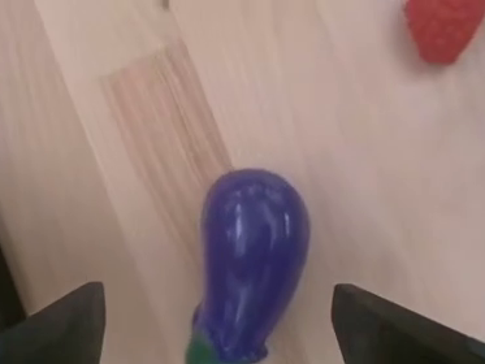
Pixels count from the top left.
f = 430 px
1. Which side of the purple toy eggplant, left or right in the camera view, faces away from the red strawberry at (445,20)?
left
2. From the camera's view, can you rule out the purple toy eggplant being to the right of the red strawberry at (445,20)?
yes
